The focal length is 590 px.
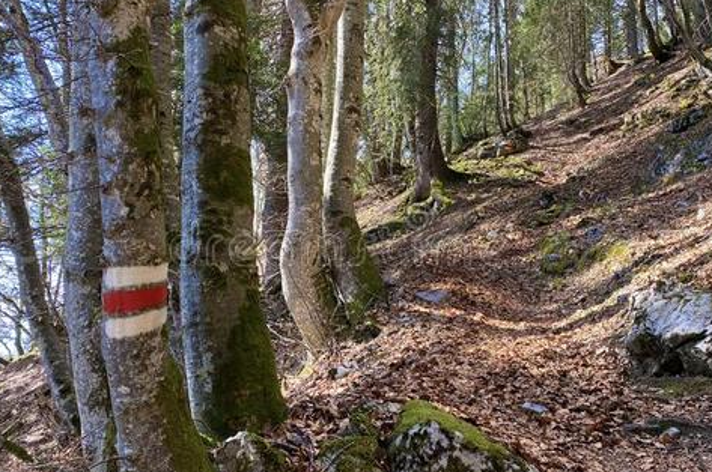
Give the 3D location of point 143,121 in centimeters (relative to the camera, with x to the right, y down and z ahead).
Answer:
(-91, -50, 252)

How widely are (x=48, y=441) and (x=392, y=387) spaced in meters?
7.58

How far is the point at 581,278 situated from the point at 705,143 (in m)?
4.41

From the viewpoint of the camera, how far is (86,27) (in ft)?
8.42

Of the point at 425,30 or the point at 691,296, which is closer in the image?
the point at 691,296

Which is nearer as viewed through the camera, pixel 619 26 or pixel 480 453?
pixel 480 453

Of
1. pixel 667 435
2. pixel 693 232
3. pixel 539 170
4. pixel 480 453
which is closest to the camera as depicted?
pixel 480 453

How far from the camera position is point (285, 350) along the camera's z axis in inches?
321

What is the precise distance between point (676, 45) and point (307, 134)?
1906 cm

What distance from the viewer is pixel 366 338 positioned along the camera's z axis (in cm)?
684

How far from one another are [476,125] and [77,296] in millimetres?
21116

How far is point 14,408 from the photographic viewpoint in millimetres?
12043

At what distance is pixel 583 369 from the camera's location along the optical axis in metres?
5.62

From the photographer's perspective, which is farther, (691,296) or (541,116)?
(541,116)

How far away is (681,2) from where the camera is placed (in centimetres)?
1346

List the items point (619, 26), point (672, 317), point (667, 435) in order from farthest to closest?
point (619, 26) > point (672, 317) > point (667, 435)

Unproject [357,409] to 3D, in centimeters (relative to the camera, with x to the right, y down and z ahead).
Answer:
(1, 114, 391)

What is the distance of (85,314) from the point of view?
2821mm

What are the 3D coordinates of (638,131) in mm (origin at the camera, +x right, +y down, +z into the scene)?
(6787, -2516, 14264)

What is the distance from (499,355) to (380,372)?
4.36ft

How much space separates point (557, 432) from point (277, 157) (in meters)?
6.92

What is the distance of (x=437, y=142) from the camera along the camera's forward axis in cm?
1376

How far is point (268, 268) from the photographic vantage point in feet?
32.1
